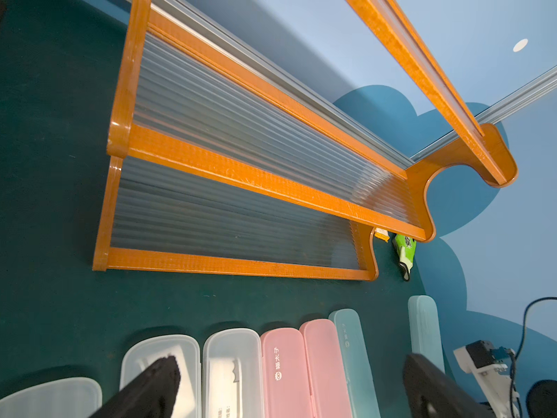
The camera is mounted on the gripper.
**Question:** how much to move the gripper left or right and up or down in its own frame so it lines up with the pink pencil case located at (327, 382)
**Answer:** right 5.3 centimetres, then down 28.4 centimetres

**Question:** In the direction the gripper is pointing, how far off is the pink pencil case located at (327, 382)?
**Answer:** 15.5 centimetres

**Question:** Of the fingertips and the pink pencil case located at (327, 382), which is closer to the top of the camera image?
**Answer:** the fingertips

